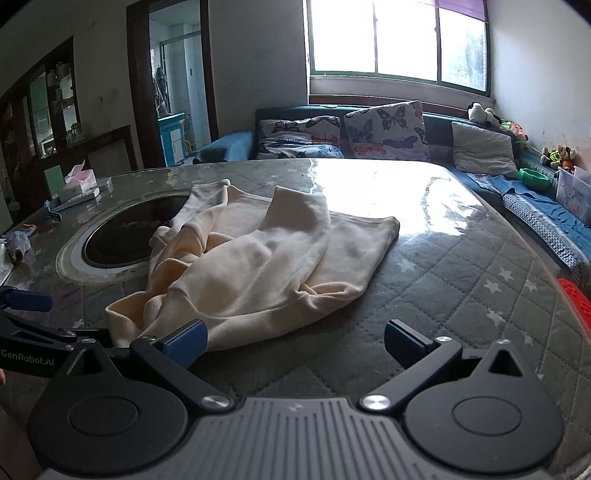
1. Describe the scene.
A robot gripper with dark jaws and blue tips reaches over a table with a grey quilted, star-patterned cover, where a crumpled cream-colored cloth lies. Behind the table are a blue sofa with cushions, some stuffed toys and a bright window. A doorway on the left opens to another room.
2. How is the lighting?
Bright daylight from the window, with glare on the table
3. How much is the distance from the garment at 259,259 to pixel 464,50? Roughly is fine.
3348 millimeters
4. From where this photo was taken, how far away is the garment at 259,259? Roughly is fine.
270 millimeters
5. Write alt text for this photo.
A black gripper with blue tips in front of a crumpled cream cloth on a grey quilted table in a living room.
